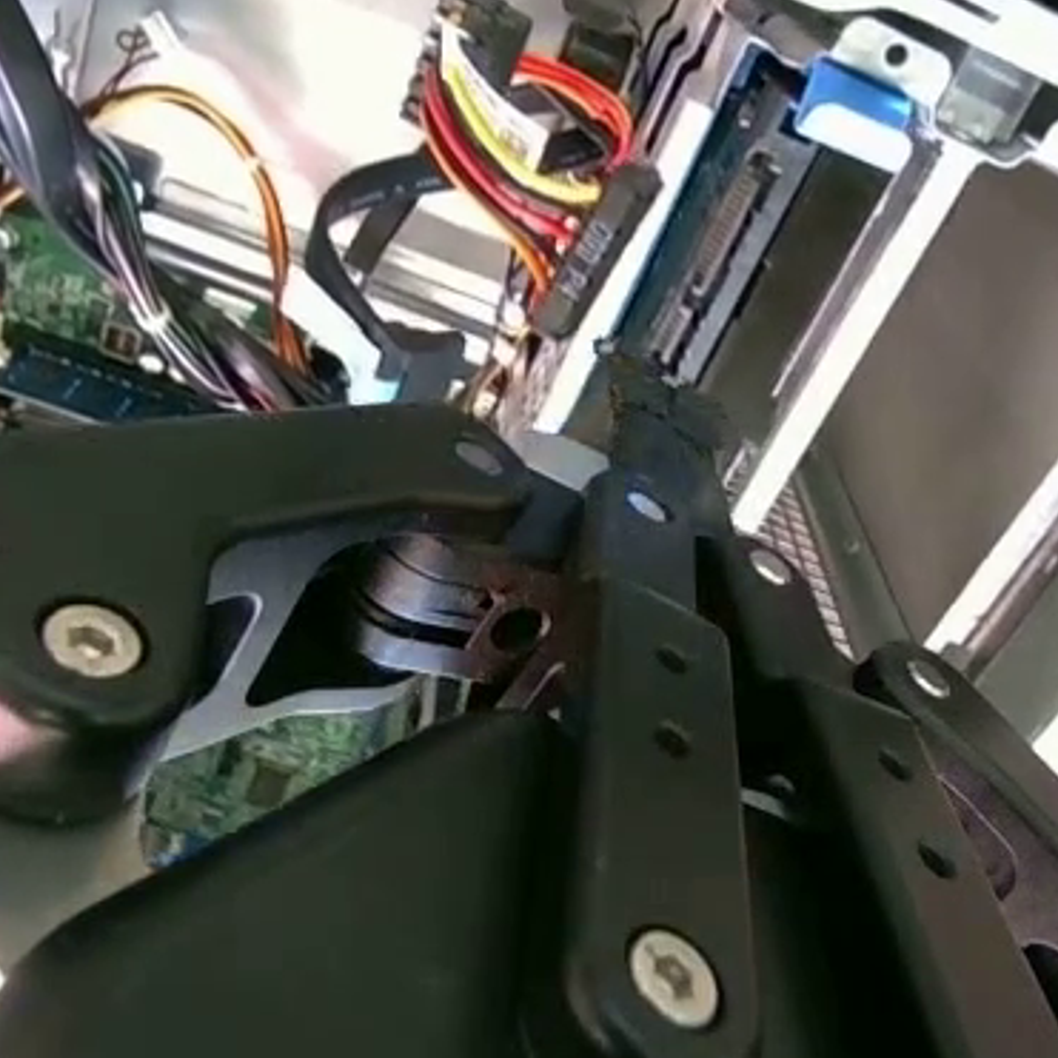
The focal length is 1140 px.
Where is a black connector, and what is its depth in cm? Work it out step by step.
Pixel: (586, 269)
Edges: (547, 334), (646, 164)
Span in the image = sqrt((646 - 547)**2 + (334 - 164)**2) = 197 px
Actual span ~ 2.5 cm
Depth = focal length * actual span / span in the image = 1140 * 2.5 / 197 = 14.5 cm
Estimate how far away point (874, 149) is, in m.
0.164
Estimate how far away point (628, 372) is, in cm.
15.5
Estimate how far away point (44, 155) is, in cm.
20.9
